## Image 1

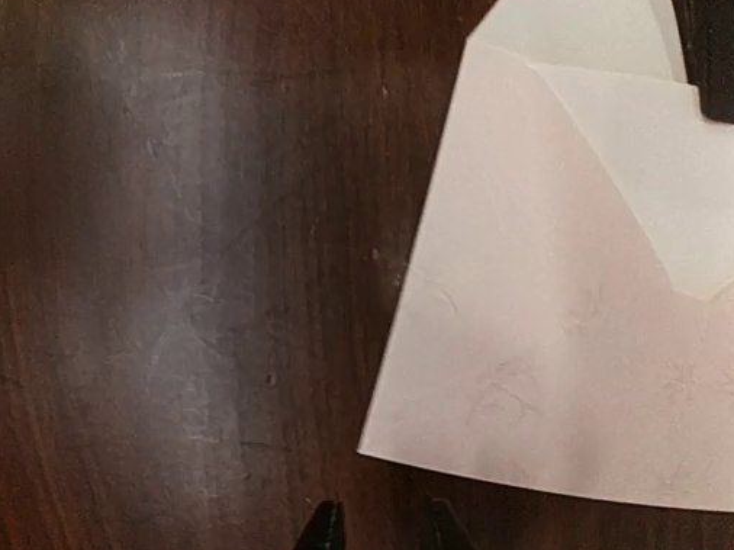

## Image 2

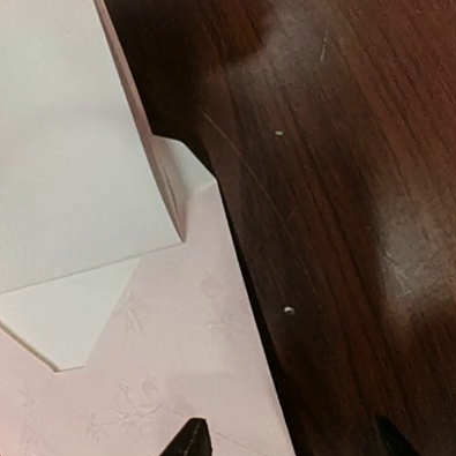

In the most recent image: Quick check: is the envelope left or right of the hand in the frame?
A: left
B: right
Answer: A
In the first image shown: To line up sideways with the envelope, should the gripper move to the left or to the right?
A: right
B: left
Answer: A
